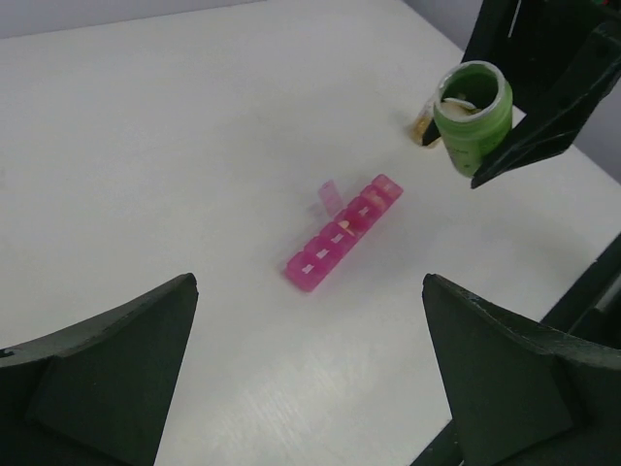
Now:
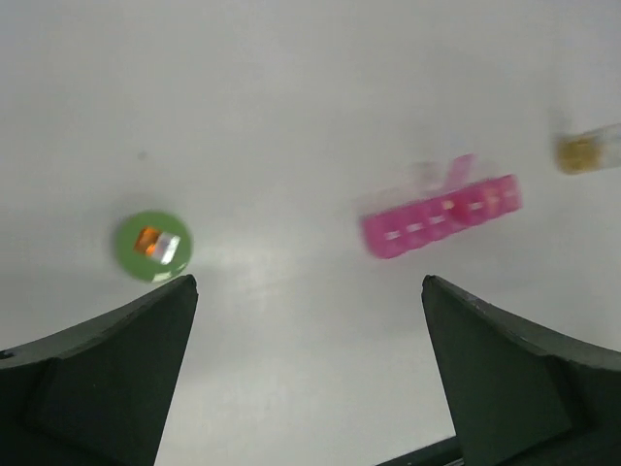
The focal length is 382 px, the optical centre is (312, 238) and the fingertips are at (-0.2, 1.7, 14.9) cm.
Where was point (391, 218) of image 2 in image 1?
[303, 254]
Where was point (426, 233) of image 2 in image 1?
[335, 251]
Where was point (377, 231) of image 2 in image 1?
[297, 270]
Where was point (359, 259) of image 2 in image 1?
[291, 299]
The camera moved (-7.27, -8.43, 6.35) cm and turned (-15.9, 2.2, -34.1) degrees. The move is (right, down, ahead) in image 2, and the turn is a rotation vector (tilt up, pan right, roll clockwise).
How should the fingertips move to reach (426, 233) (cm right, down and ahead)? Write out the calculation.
In image 1: (335, 251)
Lens distortion: small
Without the rotation = (335, 251) rotated by (15.9, -2.2, 34.1) degrees = (341, 156)
Parallax in x = 341 - 426 = -85 px
Pixels from centre = 341 - 312 = 29 px
Depth = (focal length · move right - pixels from centre · move ahead) / parallax = (382 · (-7.27) - 29 · 6.35) / (-85) = (-2777.14 - 184.15) / (-85) = -2961.29 / (-85) = 34.8 cm
Right of the camera = (x - centre x) · depth / focal length = (426 - 312) · 34.8 / 382 = 10.4 cm
Down from the camera = (y - centre y) · depth / focal length = (233 - 238) · 34.8 / 382 = -0.5 cm
From the fingertips = (right, down, depth) - fingertips = (10.4, -0.5, 34.8) - (-0.2, 1.7, 14.9) = (10.6, -2.2, 19.9) cm
Between the fingers? no
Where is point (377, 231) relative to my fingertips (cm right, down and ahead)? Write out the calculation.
In image 1: (297, 270)
Lens distortion: small
Without the rotation = (297, 270) rotated by (15.9, -2.2, 34.1) degrees = (298, 150)
Parallax in y = 150 - 231 = -81 px
Pixels from centre = 150 - 238 = -88 px
Depth = (focal length · move down - pixels from centre · move ahead) / parallax = (382 · (-8.43) - (-88) · 6.35) / (-81) = (-3220.26 - (-558.8)) / (-81) = -2661.46 / (-81) = 32.9 cm
Right of the camera = (x - centre x) · depth / focal length = (377 - 312) · 32.9 / 382 = 5.6 cm
Down from the camera = (y - centre y) · depth / focal length = (231 - 238) · 32.9 / 382 = -0.6 cm
From the fingertips = (right, down, depth) - fingertips = (5.6, -0.6, 32.9) - (-0.2, 1.7, 14.9) = (5.8, -2.3, 18.0) cm
Between the fingers? no
